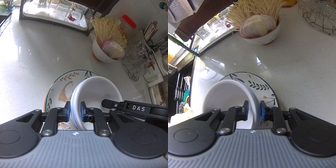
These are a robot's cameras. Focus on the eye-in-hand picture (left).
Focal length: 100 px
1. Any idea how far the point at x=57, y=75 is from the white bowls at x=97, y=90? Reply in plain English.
Measured in 3D, the distance from the point at x=57, y=75 to the white bowls at x=97, y=90 is 0.12 m.
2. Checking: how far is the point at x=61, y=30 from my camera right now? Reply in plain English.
The scene depth at the point at x=61, y=30 is 0.32 m.
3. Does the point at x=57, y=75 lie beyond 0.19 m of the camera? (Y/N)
Y
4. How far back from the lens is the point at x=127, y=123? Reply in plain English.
The point at x=127, y=123 appears at a camera distance of 0.07 m.
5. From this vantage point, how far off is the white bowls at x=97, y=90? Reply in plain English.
The scene depth at the white bowls at x=97, y=90 is 0.20 m.
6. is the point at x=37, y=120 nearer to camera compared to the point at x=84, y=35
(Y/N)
Y
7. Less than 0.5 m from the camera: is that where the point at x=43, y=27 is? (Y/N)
Y
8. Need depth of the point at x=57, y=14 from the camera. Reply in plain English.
By my estimate, the point at x=57, y=14 is 0.32 m from the camera.
